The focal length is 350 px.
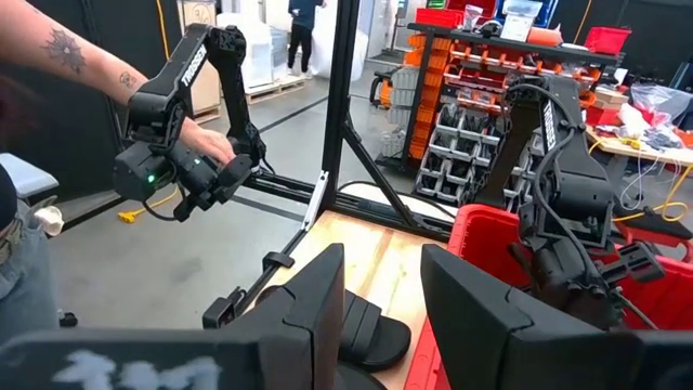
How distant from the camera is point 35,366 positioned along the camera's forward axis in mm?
35

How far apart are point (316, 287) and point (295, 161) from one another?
108.84 inches

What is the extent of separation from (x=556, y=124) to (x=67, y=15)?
2277 mm

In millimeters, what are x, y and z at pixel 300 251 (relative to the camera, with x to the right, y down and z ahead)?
(-101, 117, 740)

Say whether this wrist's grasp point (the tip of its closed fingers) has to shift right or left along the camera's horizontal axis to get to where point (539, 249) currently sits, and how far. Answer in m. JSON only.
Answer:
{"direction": "right", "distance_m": 0.211}

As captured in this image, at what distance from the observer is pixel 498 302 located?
6.7 cm

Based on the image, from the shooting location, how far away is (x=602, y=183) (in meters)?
0.397

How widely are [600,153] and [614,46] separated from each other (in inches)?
25.61

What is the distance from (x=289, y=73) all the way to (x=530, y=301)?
4.693m

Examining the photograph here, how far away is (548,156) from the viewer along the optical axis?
0.431 meters

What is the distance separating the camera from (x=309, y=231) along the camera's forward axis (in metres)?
0.808

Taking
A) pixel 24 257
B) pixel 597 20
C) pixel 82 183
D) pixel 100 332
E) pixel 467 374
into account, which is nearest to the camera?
pixel 100 332

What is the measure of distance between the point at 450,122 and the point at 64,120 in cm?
222.9

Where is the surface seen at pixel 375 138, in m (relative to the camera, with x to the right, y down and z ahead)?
(0.254, -0.547, 3.290)

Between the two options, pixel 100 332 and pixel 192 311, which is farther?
pixel 192 311

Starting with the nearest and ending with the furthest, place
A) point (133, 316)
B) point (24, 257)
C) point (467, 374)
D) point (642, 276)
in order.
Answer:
1. point (467, 374)
2. point (642, 276)
3. point (24, 257)
4. point (133, 316)

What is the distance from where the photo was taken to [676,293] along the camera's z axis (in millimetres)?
519

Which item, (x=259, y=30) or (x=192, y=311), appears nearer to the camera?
(x=192, y=311)

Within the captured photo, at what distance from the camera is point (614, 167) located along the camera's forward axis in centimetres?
215.8

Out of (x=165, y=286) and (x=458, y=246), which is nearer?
(x=458, y=246)

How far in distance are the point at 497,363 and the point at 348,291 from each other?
0.551 meters

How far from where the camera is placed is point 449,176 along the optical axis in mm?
2354

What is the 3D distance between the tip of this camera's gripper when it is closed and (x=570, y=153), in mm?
424

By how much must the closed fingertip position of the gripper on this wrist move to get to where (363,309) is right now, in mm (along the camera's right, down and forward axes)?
(14, 166, 464)

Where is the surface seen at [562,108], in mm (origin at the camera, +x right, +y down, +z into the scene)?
(294, -120, 475)

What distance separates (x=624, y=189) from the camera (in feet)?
7.333

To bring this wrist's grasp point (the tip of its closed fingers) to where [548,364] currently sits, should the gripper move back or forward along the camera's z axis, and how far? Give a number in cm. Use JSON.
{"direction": "back", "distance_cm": 6.0}
